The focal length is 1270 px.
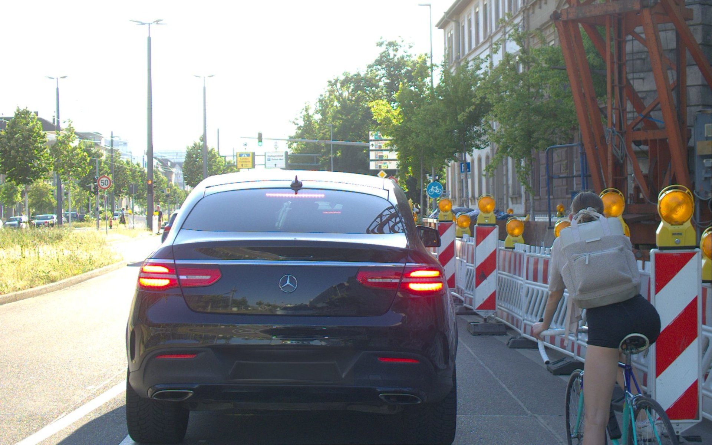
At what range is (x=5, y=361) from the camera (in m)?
12.1

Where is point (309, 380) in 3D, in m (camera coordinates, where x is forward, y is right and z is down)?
(7.01, -0.24, 0.89)

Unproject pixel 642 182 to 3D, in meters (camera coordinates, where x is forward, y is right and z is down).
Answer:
(17.88, 4.06, -0.50)

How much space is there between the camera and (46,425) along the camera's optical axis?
869 centimetres

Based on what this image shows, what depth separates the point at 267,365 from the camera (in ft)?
22.8

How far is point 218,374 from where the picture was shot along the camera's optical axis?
696 centimetres

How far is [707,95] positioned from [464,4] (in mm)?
51079

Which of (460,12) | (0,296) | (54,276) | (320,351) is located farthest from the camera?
(460,12)

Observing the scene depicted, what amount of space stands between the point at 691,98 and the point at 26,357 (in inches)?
326

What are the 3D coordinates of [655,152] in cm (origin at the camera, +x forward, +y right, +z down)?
(1760, 418, -90)

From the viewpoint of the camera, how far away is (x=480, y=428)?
8792mm

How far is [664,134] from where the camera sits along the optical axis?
621 inches

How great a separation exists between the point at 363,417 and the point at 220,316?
135 cm

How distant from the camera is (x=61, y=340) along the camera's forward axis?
550 inches

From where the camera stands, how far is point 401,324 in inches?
277

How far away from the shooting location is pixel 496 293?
15368 mm

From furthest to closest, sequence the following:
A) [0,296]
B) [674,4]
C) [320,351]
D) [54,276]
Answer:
1. [54,276]
2. [0,296]
3. [674,4]
4. [320,351]

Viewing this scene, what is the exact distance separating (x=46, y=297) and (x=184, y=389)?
13.7m

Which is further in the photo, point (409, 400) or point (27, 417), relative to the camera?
point (27, 417)

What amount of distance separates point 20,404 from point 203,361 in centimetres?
312

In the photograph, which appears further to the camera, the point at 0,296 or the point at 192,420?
the point at 0,296

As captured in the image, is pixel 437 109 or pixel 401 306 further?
pixel 437 109

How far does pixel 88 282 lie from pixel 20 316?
6.93 m
